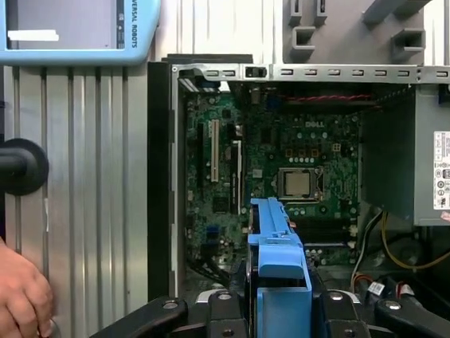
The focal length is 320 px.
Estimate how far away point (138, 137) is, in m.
0.46
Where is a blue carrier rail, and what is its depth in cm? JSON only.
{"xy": [279, 274], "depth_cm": 13.0}
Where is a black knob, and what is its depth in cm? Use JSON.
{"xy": [20, 167], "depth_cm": 43.9}
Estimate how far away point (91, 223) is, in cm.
46.5
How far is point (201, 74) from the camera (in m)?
0.29
